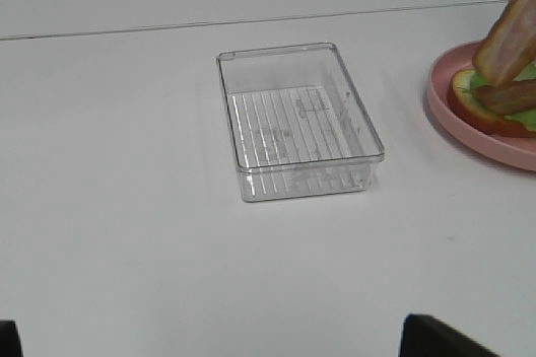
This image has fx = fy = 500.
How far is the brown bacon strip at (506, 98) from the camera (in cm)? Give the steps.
Real span ≈ 2.7 cm
Edges: (505, 88), (508, 114)
Span in pixels = √((508 - 505)² + (114 - 88)²) = 26 px
Depth = focal length × real span / span in pixels = 500 × 2.7 / 26 = 51.9 cm
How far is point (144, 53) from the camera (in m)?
0.653
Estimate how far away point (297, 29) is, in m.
0.675
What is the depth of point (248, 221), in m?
0.465
